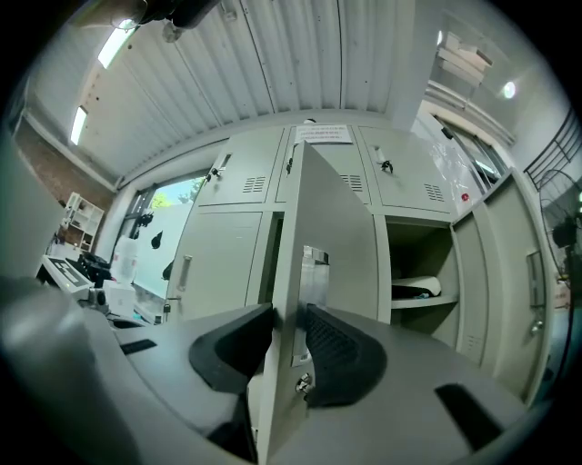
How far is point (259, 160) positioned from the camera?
1.494 ft

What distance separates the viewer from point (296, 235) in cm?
11.9

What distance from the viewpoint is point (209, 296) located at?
0.31 metres

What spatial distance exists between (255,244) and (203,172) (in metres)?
2.10

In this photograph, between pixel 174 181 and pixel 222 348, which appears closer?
pixel 222 348

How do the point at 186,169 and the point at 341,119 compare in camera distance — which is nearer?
the point at 341,119

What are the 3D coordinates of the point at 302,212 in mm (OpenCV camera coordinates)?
(11, -23, 128)

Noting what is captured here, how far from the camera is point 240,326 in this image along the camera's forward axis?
0.223 ft

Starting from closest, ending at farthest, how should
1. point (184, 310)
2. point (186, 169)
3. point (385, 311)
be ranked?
1. point (385, 311)
2. point (184, 310)
3. point (186, 169)

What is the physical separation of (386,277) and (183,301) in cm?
53.0

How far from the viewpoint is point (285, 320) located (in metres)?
0.10

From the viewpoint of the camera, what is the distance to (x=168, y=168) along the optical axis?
5.600 feet

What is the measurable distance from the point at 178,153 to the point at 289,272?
101.80 inches

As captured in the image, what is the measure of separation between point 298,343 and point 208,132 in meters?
2.33

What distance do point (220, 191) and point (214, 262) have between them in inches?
9.76

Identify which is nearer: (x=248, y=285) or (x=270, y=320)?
(x=270, y=320)

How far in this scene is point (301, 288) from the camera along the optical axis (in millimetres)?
112

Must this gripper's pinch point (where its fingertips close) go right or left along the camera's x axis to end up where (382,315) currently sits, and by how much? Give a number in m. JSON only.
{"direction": "right", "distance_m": 0.198}

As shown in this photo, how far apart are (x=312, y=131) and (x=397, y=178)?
1.222 ft

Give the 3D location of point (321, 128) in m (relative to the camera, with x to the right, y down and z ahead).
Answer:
(0.128, -0.448, 0.475)

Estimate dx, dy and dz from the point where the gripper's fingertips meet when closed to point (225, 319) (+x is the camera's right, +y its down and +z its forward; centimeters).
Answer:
(-3.3, -0.2, -3.4)

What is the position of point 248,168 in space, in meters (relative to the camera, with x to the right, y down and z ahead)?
(-0.149, -0.243, 0.449)

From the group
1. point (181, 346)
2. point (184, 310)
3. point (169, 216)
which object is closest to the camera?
point (181, 346)

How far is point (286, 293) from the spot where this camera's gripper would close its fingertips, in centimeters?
0.8

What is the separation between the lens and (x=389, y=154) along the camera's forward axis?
376 millimetres

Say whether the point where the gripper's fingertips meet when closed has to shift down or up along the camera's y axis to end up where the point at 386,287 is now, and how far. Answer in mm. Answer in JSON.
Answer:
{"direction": "down", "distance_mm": 56}

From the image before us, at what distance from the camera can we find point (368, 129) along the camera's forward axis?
1.445 feet
